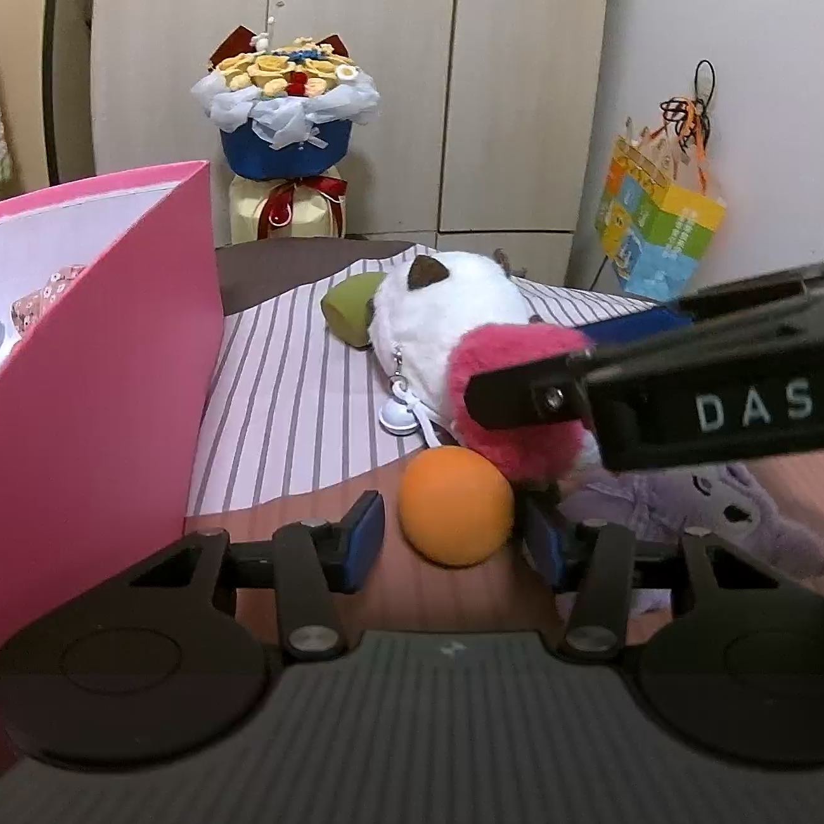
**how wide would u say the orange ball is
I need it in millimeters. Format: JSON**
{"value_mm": 38}

